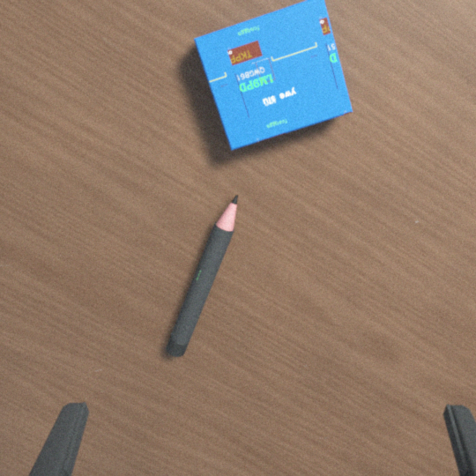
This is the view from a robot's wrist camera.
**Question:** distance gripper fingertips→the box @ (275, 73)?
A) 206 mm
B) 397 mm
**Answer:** A

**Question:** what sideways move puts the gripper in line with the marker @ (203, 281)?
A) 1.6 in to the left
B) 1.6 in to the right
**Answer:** A

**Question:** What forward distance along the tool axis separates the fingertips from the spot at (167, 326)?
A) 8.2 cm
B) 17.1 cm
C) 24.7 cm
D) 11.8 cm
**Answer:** B

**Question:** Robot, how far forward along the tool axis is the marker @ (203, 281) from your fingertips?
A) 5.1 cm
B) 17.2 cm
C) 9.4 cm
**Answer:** B

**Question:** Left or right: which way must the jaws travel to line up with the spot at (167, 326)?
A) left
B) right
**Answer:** A

